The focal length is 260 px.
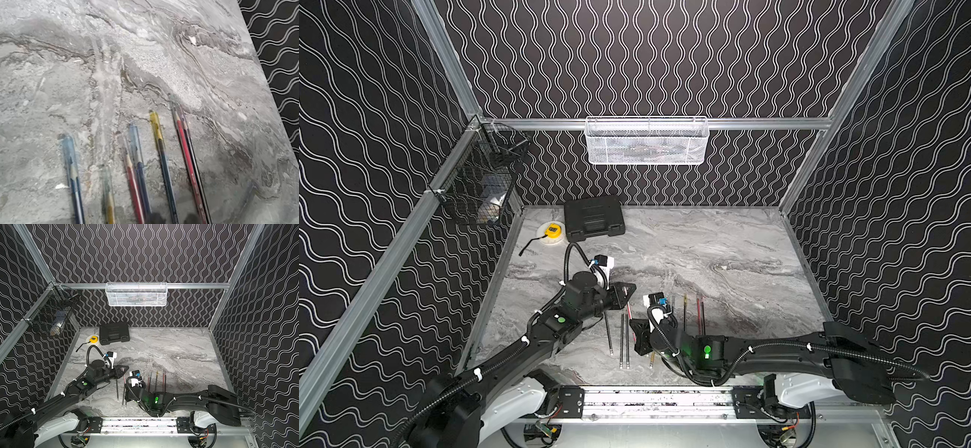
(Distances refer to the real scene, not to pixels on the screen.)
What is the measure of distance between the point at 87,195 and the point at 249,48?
0.537 m

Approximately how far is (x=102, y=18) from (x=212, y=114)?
0.228 meters

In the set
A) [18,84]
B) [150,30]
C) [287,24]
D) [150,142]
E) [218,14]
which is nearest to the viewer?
[18,84]

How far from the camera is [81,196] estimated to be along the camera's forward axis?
0.249 metres

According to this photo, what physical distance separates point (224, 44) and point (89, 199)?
41.6cm

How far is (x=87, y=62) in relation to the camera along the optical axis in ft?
0.972

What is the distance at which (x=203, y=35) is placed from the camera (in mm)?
491

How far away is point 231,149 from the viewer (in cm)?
44.5

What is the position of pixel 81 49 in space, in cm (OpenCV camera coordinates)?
(-7.5, -6.8, 29.5)

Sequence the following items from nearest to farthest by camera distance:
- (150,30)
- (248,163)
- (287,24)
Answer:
(150,30)
(248,163)
(287,24)

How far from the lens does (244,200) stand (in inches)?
16.88

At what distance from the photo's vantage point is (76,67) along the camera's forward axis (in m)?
0.286

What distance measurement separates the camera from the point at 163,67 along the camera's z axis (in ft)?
1.248

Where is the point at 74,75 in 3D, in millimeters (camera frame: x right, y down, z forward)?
(-77, -37, 281)

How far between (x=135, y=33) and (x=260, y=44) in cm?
48.3

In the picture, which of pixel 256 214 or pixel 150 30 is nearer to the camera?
pixel 150 30

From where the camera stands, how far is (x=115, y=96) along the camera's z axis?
309 millimetres

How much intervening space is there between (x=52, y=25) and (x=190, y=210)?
26.2 cm

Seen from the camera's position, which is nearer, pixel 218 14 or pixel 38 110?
pixel 38 110

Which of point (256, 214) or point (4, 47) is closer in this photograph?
point (4, 47)

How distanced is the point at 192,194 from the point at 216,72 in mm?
232

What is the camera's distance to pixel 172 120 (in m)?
0.364

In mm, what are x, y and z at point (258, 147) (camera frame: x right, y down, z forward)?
(223, 66, 511)
